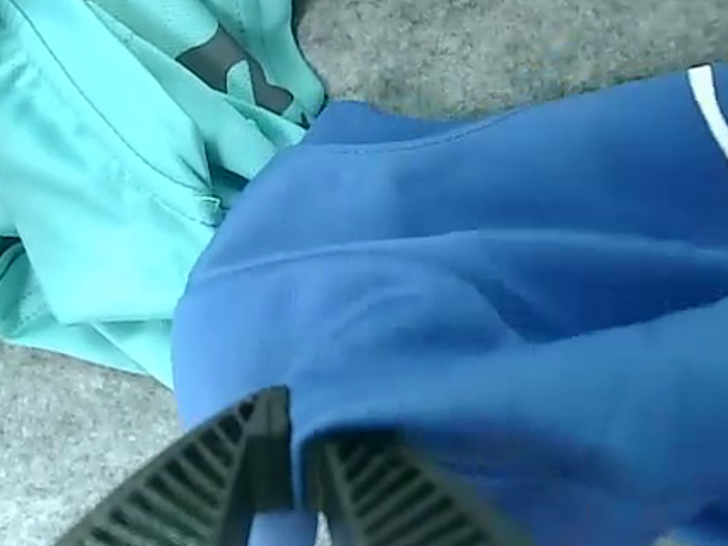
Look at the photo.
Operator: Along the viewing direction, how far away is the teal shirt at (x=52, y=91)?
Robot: The camera is 21.4 centimetres from the teal shirt at (x=52, y=91).
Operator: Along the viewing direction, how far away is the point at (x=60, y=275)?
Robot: The camera is 22.5 centimetres from the point at (x=60, y=275).
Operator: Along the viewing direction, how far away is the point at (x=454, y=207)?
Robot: The camera is 18.3 centimetres from the point at (x=454, y=207).
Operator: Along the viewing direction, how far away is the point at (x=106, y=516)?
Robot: The camera is 9.8 centimetres from the point at (x=106, y=516).
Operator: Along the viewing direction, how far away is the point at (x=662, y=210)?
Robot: The camera is 18.5 centimetres from the point at (x=662, y=210).
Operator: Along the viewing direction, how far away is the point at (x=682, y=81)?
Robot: The camera is 19.4 centimetres from the point at (x=682, y=81).
